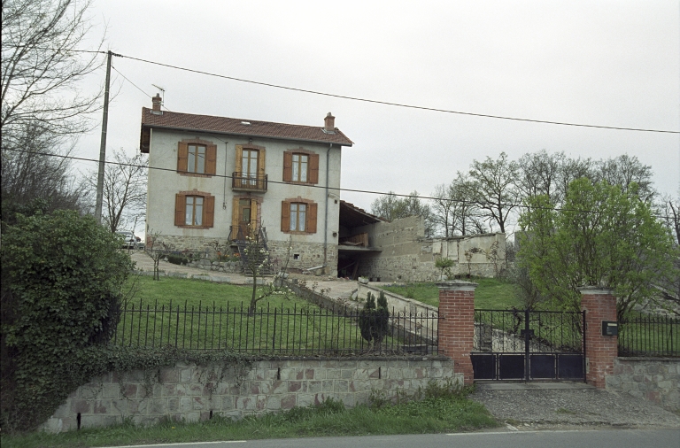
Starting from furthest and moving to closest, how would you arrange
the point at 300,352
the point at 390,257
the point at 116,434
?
the point at 390,257 > the point at 300,352 > the point at 116,434

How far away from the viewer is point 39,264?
8016 mm

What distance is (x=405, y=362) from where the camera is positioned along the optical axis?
9.82 meters

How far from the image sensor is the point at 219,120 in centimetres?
2947

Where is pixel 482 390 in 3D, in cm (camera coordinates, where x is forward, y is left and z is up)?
(1027, -274, -319)

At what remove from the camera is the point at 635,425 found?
947cm

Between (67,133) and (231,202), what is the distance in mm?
16891

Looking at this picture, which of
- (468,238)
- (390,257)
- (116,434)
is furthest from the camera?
(390,257)

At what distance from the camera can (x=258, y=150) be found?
95.4 ft

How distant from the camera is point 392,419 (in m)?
8.86

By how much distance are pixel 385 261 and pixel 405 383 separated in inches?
902

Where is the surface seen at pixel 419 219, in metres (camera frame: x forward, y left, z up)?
(29.53, -4.37, 0.27)

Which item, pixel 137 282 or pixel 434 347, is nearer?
pixel 434 347

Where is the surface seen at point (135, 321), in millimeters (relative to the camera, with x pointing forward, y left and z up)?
(11422, 4353, -2087)

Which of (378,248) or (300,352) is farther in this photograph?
(378,248)

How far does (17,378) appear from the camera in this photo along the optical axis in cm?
784

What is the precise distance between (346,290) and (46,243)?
46.5ft

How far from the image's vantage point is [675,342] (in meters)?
13.2

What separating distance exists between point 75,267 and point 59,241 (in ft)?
1.55

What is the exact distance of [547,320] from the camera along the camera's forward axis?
42.5 feet

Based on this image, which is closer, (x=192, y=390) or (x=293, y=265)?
(x=192, y=390)

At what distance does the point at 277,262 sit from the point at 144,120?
1004cm

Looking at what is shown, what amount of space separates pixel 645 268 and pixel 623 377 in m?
2.73
